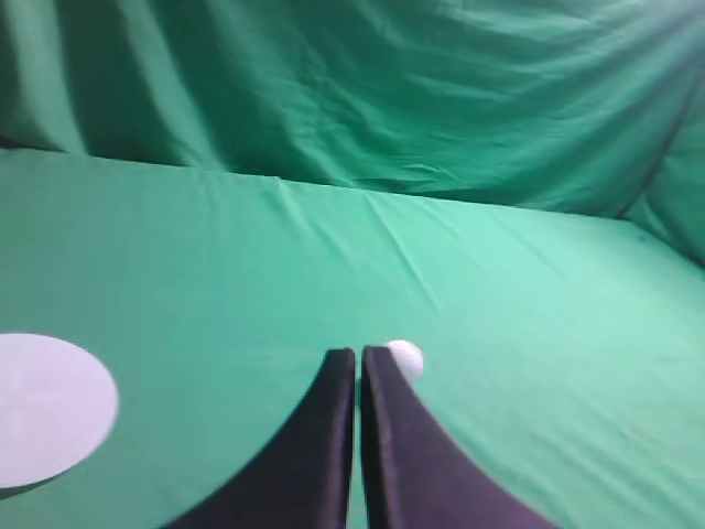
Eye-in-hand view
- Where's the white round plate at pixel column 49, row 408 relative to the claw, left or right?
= left
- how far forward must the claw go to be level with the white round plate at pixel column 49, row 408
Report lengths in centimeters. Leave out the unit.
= 18
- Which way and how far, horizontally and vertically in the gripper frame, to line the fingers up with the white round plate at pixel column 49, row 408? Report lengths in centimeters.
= 19 to the left / 14 down
